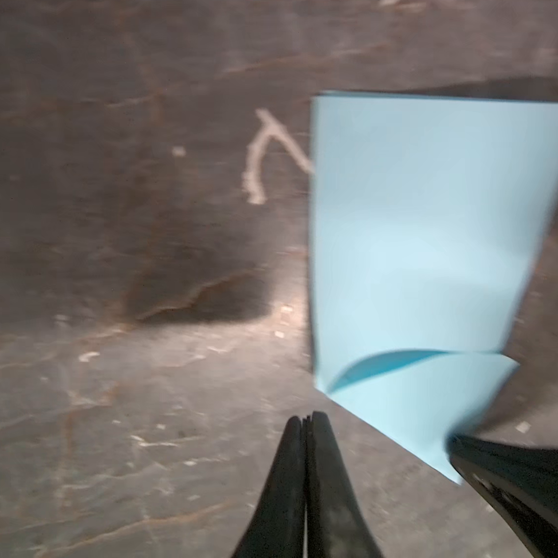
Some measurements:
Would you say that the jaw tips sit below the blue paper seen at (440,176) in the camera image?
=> Yes.
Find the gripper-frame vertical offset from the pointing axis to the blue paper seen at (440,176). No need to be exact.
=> It's 6cm up.
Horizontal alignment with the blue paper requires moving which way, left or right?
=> For the blue paper, it's right.
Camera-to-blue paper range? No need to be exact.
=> Looks like 12cm.
